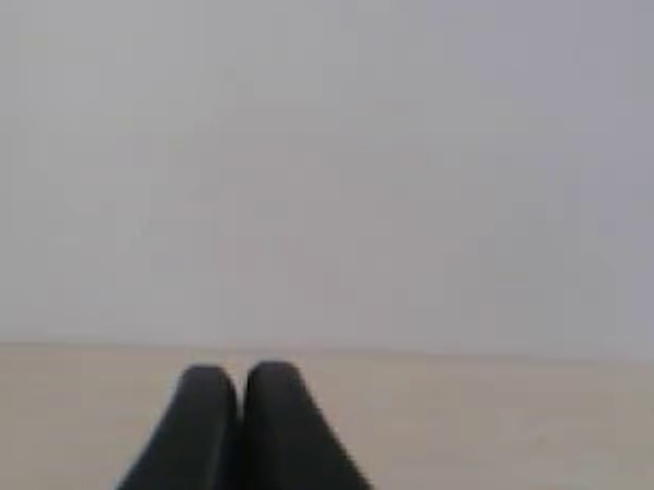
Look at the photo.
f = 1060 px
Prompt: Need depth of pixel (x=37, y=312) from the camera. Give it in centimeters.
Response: approximately 69.5 cm

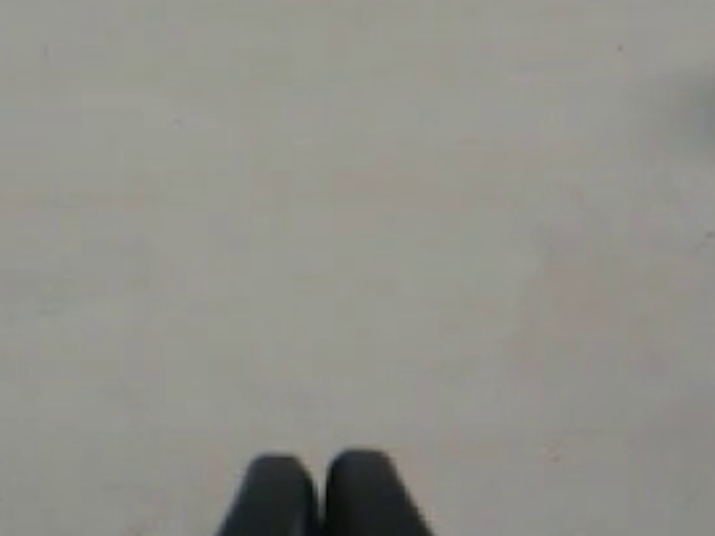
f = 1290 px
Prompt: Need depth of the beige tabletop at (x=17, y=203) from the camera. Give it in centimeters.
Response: approximately 45.5 cm

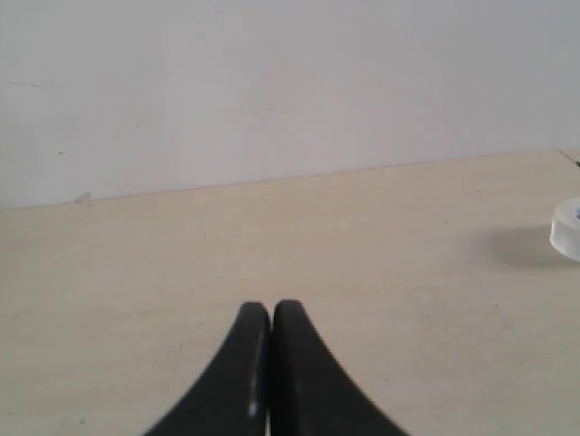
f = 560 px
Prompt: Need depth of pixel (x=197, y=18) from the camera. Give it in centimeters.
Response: approximately 58.2 cm

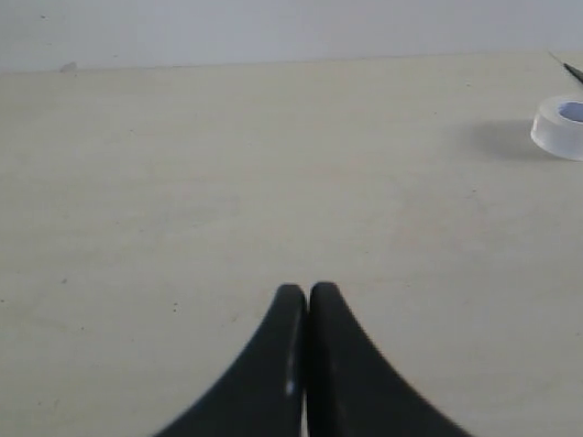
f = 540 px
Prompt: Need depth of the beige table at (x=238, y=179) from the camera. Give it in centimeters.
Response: approximately 45.8 cm

